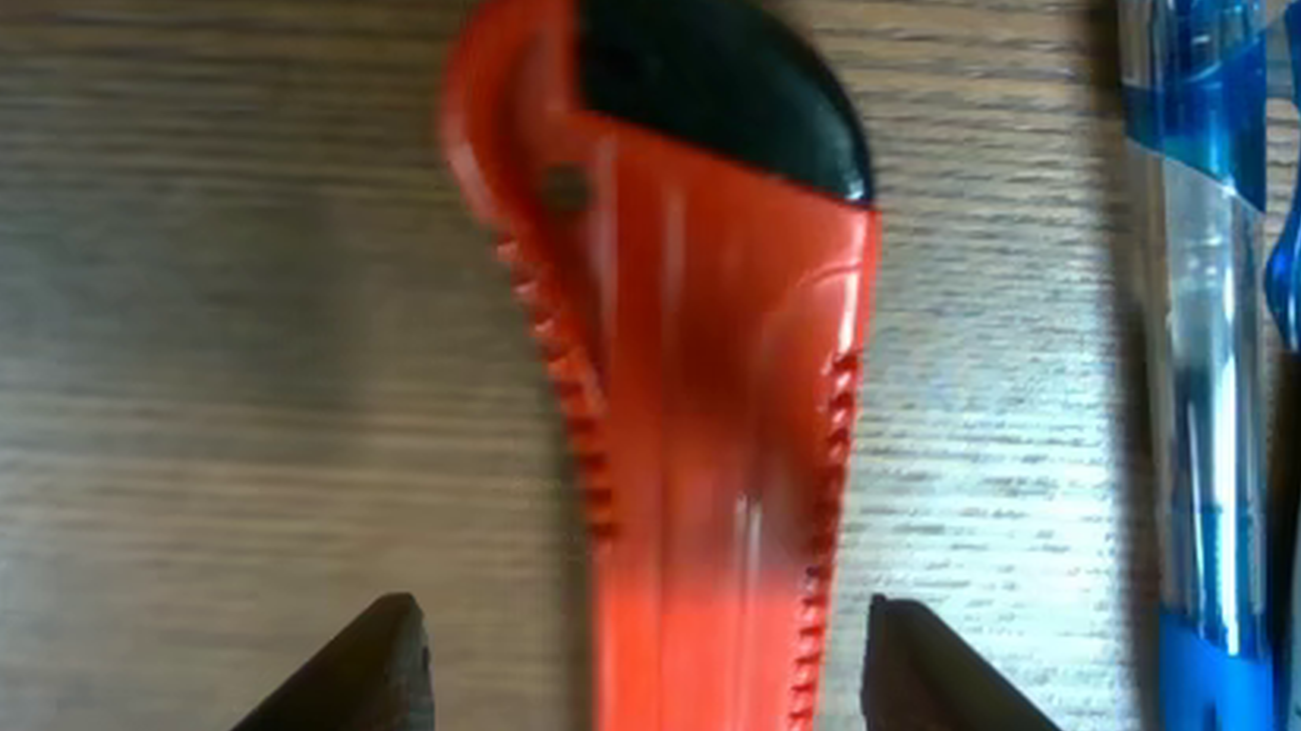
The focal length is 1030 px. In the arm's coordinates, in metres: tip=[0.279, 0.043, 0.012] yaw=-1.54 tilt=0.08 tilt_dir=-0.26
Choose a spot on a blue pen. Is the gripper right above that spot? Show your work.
Blue pen: pixel (1217, 1)
Going straight down, the gripper lands at: (648, 579)
Error right in the picture ≈ 0.049 m
Error up in the picture ≈ 0.058 m
Picture right, in the arm's axes = (cos(yaw), sin(yaw)) = (cos(-1.54), sin(-1.54)) = (0.031, -1.000)
Picture up, in the arm's axes = (-sin(yaw), cos(yaw)) = (1.000, 0.031)
Move = error right × picture right + error up × picture up = 0.049 × (0.031, -1.000) + 0.058 × (1.000, 0.031) = (0.060, -0.047) m
Target = tip + move = (0.279, 0.043) + (0.060, -0.047) = (0.339, -0.004) m
Length of the move = √(0.060² + (-0.047)²) = 0.076 m
Lined up (within 0.02 m)? 0.076 ≥ 0.02, so no
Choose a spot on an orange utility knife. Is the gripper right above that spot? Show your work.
Orange utility knife: pixel (650, 133)
Going straight down, the gripper lands at: (648, 579)
Error right in the picture ≈ 0.000 m
Error up in the picture ≈ 0.047 m
Picture right, in the arm's axes = (cos(yaw), sin(yaw)) = (cos(-1.54), sin(-1.54)) = (0.031, -1.000)
Picture up, in the arm's axes = (-sin(yaw), cos(yaw)) = (1.000, 0.031)
Move = error right × picture right + error up × picture up = 0.000 × (0.031, -1.000) + 0.047 × (1.000, 0.031) = (0.047, 0.001) m
Target = tip + move = (0.279, 0.043) + (0.047, 0.001) = (0.326, 0.044) m
Length of the move = √(0.047² + 0.001²) = 0.047 m
Lined up (within 0.02 m)? 0.047 ≥ 0.02, so no
